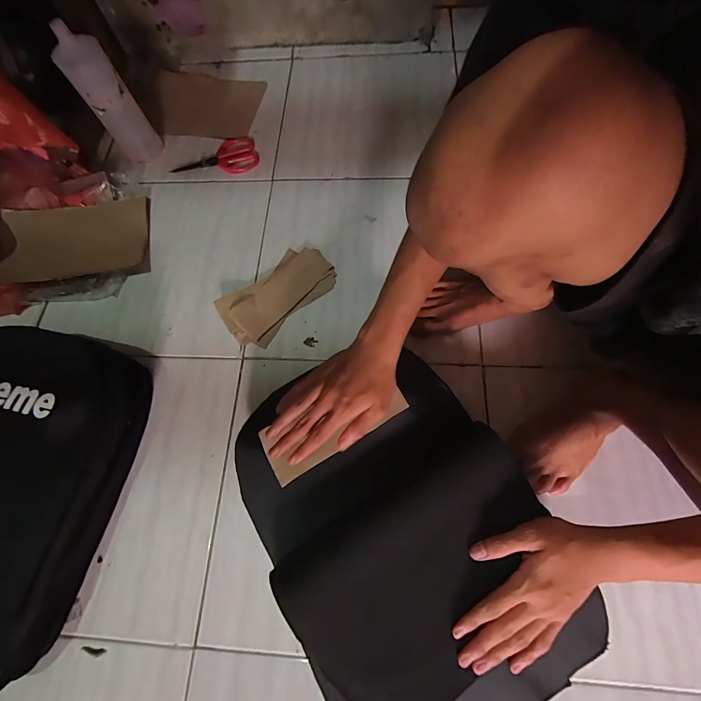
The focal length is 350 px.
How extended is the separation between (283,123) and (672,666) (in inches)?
43.62

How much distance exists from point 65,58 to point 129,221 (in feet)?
0.922

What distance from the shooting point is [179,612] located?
1.538 ft

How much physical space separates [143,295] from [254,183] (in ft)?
1.076

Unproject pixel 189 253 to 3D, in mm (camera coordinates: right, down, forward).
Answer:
(-309, -186, 666)

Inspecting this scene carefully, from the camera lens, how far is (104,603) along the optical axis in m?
0.475

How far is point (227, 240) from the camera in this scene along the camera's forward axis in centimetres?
68.9

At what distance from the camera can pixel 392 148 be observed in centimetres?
79.3

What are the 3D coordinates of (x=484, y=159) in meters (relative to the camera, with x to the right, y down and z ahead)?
(0.062, -0.088, 0.161)

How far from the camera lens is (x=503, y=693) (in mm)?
350

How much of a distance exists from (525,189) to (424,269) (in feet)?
0.848

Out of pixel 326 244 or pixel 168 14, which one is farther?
pixel 168 14

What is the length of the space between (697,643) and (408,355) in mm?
512

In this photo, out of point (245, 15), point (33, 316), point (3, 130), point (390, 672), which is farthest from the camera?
point (245, 15)

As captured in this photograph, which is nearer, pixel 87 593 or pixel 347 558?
pixel 347 558

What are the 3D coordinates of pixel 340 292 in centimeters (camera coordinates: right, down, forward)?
(-1.9, -10.5, 63.1)

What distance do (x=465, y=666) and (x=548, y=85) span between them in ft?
1.548

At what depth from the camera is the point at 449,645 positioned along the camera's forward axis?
13.69 inches

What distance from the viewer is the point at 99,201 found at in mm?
745

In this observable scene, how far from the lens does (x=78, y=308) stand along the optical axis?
66.3 centimetres

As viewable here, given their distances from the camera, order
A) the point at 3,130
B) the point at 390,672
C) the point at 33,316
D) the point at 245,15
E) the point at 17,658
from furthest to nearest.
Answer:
the point at 245,15 → the point at 33,316 → the point at 3,130 → the point at 17,658 → the point at 390,672

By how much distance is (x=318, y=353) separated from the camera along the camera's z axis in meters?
0.591
